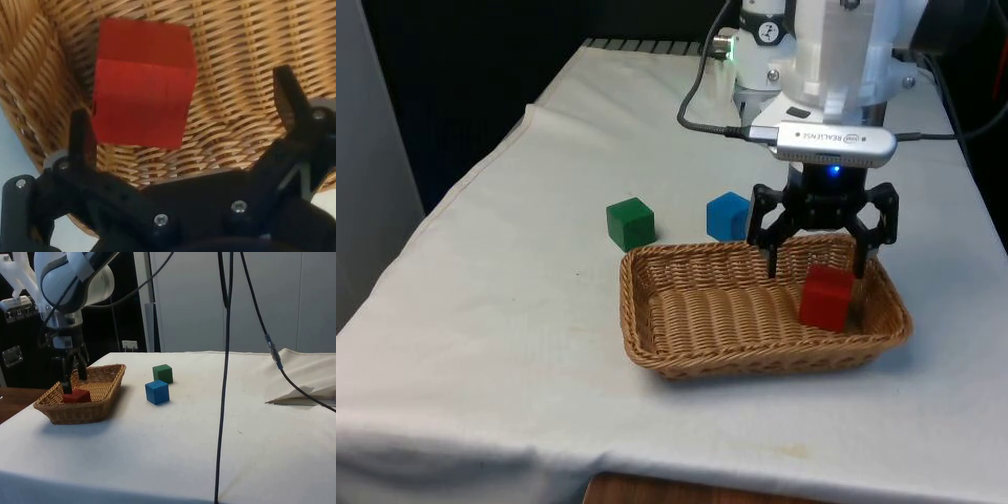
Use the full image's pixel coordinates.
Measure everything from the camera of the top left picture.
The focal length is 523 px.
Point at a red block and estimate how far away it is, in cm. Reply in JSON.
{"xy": [141, 83], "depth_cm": 25.6}
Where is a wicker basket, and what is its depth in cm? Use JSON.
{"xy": [2, 30], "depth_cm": 25.5}
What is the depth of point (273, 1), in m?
0.29
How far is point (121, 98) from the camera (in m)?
0.26
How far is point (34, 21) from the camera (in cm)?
28.4
